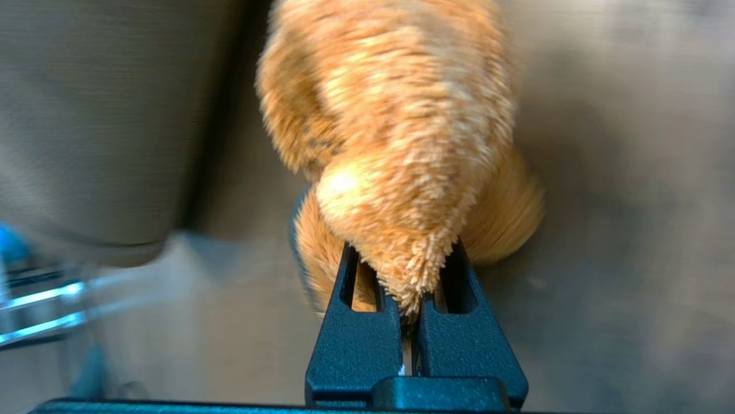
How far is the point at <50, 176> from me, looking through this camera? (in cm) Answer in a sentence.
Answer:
Measured from the camera, the point at <50, 176> is 23.7 cm away.
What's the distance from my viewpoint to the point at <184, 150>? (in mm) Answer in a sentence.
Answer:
The point at <184, 150> lies at roughly 276 mm from the camera.
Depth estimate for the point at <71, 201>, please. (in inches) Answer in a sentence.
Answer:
Measured from the camera, the point at <71, 201> is 10.1 in away.
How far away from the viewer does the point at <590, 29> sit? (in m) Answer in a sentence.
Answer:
Seen from the camera, the point at <590, 29> lies at a depth of 0.130 m.
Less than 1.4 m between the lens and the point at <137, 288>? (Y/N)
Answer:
Y.
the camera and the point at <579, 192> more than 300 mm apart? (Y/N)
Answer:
N.
